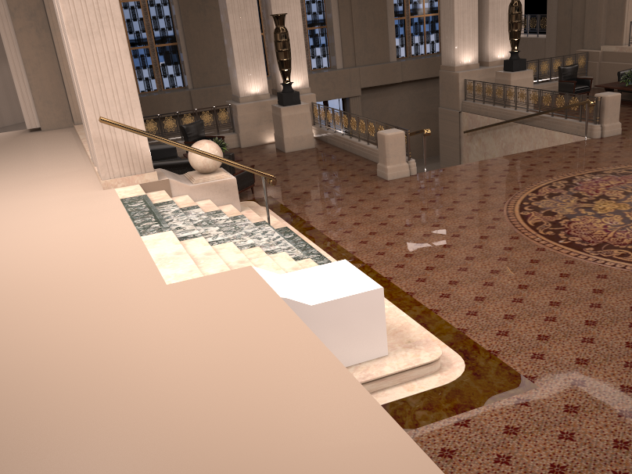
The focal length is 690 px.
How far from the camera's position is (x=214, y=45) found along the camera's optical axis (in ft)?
74.2

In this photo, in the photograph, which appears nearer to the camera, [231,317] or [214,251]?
[231,317]

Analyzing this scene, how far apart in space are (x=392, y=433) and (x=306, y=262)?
4.59 metres

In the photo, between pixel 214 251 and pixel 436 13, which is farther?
pixel 436 13

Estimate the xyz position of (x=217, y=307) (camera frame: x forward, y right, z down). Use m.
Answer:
(5.44, -0.77, 0.56)

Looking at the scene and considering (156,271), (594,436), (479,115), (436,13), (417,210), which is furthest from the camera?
(436,13)

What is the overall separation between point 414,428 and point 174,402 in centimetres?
201

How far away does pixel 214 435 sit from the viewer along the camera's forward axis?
377 cm

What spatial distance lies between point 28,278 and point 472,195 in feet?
22.8

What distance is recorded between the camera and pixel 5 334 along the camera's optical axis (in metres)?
5.38

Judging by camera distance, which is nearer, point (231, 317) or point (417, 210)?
point (231, 317)

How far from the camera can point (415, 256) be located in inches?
344

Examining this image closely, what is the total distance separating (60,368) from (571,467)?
360cm

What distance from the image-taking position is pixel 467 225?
9.67m

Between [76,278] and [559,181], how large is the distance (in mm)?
8003

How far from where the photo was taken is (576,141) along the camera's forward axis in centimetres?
1381

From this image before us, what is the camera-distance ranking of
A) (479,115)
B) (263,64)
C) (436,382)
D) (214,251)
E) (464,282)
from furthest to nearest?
(479,115) > (263,64) > (464,282) > (214,251) > (436,382)

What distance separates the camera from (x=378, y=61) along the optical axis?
81.1 ft

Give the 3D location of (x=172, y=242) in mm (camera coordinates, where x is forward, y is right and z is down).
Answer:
(7145, -1461, 60)

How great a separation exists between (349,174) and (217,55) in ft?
36.8

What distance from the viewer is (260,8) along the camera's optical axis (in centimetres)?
2346

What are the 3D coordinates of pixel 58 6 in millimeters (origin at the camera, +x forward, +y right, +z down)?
(9337, -3273, -2905)

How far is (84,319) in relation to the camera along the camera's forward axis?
550 cm
